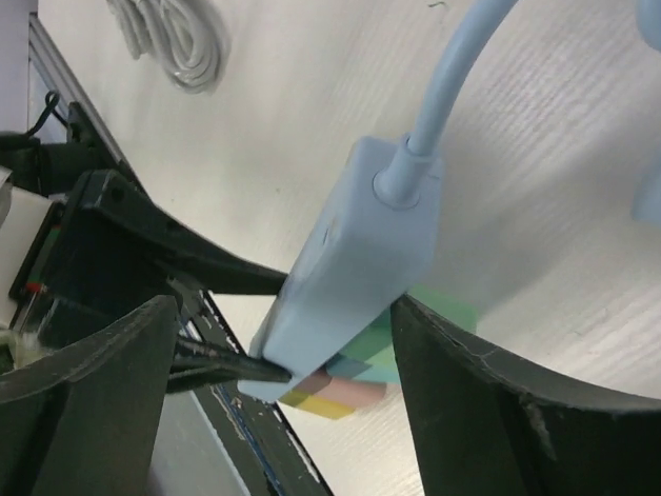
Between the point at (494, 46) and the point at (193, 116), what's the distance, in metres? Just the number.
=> 0.27
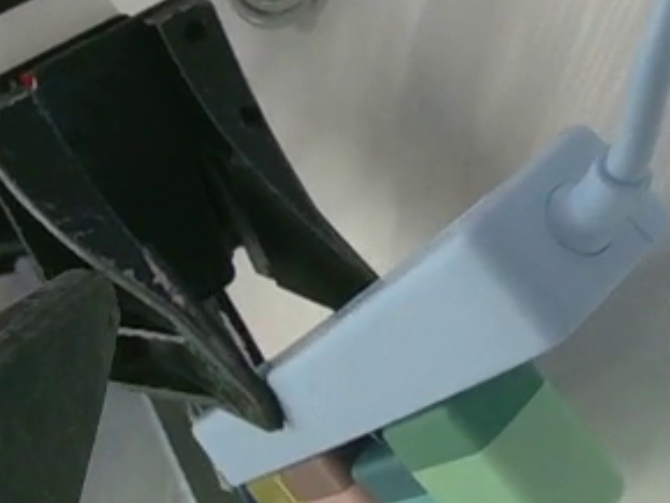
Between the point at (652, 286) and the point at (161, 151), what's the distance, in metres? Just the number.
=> 0.16
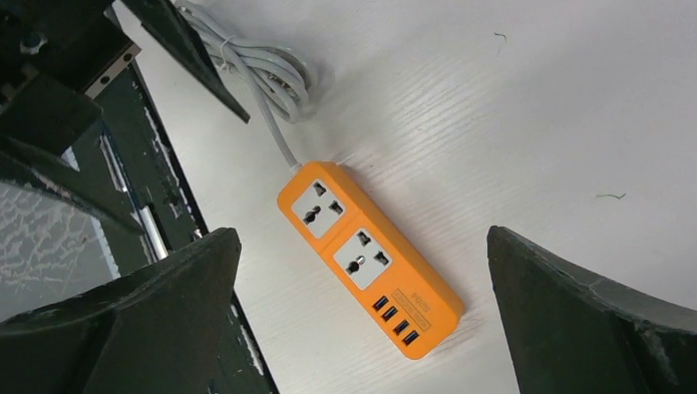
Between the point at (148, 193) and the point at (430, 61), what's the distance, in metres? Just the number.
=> 0.31
